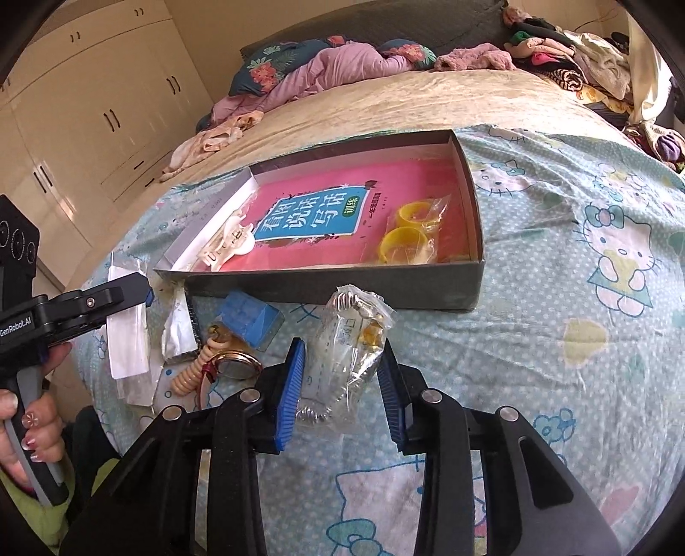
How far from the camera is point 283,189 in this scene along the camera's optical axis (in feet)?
1.112

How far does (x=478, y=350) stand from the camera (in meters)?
0.129

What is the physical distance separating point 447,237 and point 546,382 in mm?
127

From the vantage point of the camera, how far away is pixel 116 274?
0.127 metres

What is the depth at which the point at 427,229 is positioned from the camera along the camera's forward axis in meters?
0.176

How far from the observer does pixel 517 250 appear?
0.525ft

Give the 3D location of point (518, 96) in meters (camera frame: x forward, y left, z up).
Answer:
(0.449, -0.481, 0.498)

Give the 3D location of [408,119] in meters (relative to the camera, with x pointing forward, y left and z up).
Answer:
(0.427, -0.131, 0.313)

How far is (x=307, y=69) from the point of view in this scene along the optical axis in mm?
1080

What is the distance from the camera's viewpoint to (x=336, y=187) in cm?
29.2

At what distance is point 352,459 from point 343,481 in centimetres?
1.3

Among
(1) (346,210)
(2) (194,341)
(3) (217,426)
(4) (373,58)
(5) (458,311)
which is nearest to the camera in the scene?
(3) (217,426)

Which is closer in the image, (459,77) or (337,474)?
(337,474)

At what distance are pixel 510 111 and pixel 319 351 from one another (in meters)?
0.598

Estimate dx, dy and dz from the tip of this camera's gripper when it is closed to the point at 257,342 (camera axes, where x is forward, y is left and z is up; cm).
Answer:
(4.0, 5.7, -0.5)

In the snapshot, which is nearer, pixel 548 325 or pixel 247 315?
pixel 548 325

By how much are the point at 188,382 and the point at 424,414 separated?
18.2cm

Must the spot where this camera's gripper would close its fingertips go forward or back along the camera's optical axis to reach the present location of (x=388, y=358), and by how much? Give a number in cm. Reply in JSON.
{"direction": "back", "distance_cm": 2.8}

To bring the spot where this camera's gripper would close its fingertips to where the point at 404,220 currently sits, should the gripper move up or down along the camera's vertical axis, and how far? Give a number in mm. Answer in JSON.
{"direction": "up", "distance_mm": 81}

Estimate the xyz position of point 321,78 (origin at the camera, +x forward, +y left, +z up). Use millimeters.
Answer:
(1118, 103, 1101)

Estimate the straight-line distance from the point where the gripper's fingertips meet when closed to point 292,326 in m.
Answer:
0.063

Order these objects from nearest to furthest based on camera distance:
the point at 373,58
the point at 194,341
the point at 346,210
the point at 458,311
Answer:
the point at 458,311 < the point at 194,341 < the point at 346,210 < the point at 373,58

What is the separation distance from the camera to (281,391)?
8.1 cm

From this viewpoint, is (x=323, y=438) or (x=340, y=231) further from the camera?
(x=340, y=231)

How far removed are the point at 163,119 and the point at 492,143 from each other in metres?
2.714

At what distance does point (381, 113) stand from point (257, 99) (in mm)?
1079

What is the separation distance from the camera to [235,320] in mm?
170
